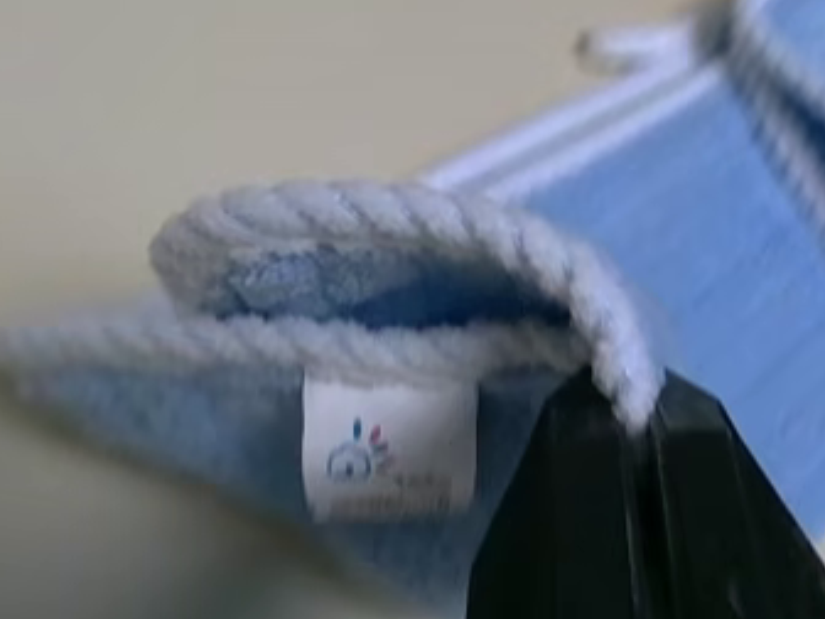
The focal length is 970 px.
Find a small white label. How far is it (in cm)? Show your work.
Location: (391, 448)
Opposite edges: (303, 450), (475, 456)
Span in pixels = sqrt((475 - 303)^2 + (456 - 450)^2) = 172 px
Physical span ≈ 2.2 cm
Distance from the camera = focal length * physical span / span in pixels = 970 * 2.2 / 172 = 12.4 cm
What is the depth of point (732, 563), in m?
0.084
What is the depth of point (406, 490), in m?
0.125
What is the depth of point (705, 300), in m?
0.235
